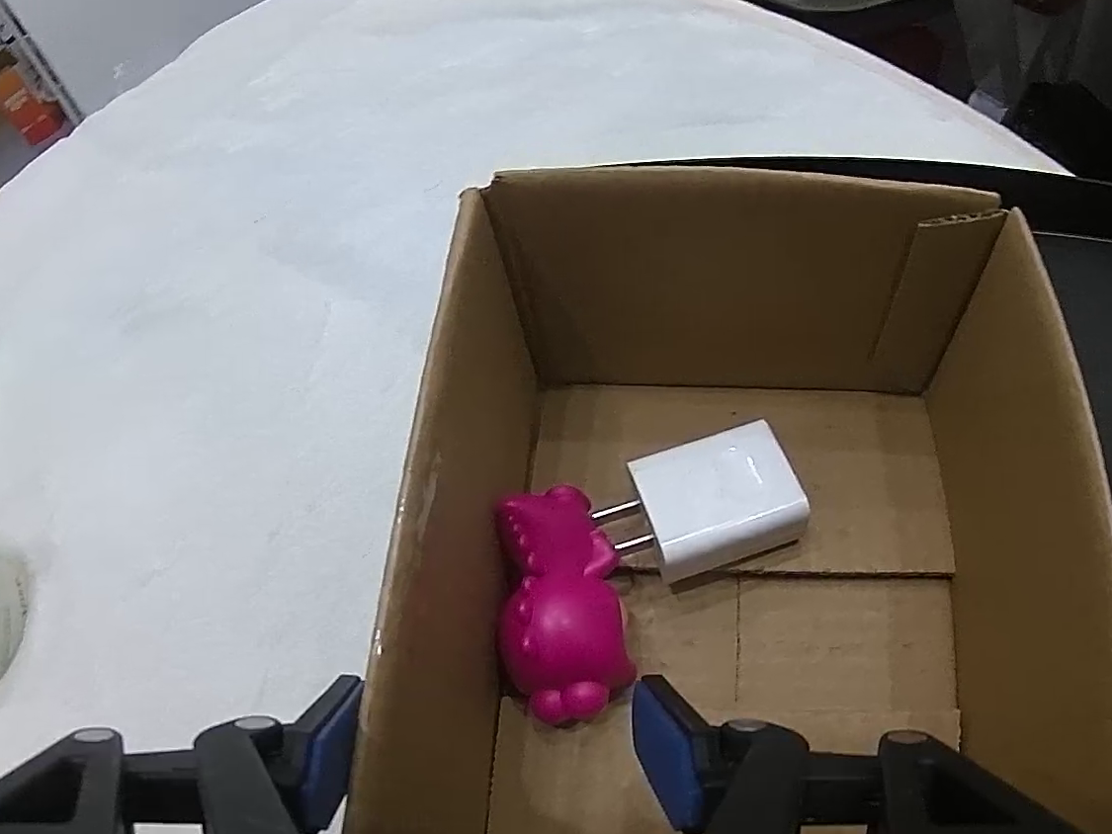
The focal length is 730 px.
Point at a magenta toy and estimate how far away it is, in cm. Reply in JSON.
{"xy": [561, 607], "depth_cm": 18.6}
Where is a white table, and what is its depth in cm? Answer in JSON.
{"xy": [213, 251], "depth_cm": 35.1}
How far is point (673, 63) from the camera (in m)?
0.34
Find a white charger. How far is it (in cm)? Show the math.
Pixel: (720, 500)
Endpoints: (681, 444), (721, 571)
Size in pixels = sqrt((721 - 681)**2 + (571 - 444)**2) = 133 px
True size ~ 3.8 cm
Depth = focal length * true size / size in pixels = 730 * 3.8 / 133 = 20.9 cm
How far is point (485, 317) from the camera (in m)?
0.19
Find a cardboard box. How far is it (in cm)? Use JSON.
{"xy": [1024, 470], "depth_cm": 14.5}
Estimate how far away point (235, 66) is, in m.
0.46
